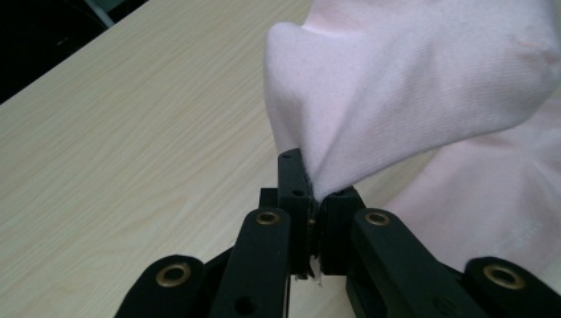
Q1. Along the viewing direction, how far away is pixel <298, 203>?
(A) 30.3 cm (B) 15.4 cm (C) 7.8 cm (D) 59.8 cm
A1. (C) 7.8 cm

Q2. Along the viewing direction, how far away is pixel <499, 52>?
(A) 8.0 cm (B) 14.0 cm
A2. (A) 8.0 cm

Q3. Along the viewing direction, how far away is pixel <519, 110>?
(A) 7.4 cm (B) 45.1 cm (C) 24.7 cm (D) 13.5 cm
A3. (A) 7.4 cm

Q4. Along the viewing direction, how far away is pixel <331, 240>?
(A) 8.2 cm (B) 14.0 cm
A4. (A) 8.2 cm

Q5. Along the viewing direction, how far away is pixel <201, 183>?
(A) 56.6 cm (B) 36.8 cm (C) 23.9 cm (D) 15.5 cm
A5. (C) 23.9 cm

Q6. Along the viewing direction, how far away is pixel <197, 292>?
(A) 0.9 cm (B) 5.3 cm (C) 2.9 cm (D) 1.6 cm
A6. (B) 5.3 cm

